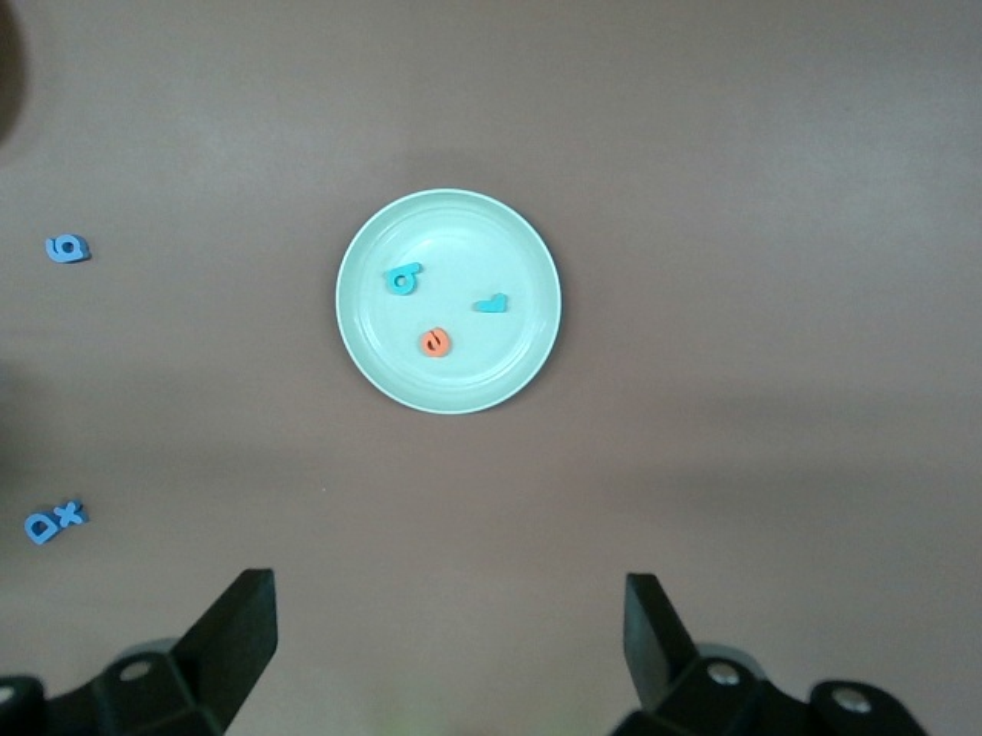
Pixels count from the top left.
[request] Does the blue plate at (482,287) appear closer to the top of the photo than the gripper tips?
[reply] Yes.
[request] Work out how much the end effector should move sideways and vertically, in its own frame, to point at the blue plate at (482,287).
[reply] Right by 0.3 cm; up by 9.1 cm.
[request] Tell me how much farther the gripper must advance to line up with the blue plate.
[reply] 38.8 cm.
